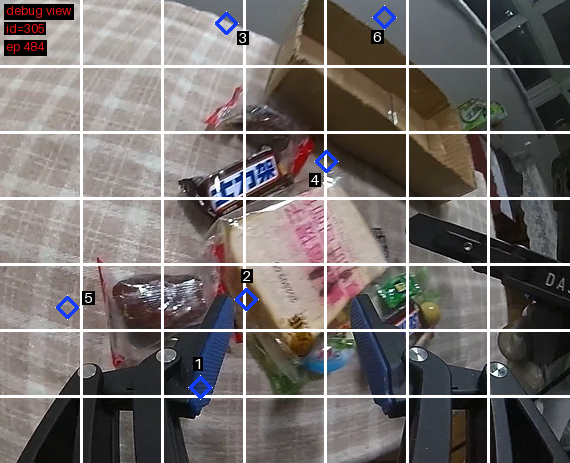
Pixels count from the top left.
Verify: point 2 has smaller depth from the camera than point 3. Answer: Yes
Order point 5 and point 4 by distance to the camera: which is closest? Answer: Point 5
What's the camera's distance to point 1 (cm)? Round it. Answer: 7 cm
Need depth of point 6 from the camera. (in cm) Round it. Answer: 54 cm
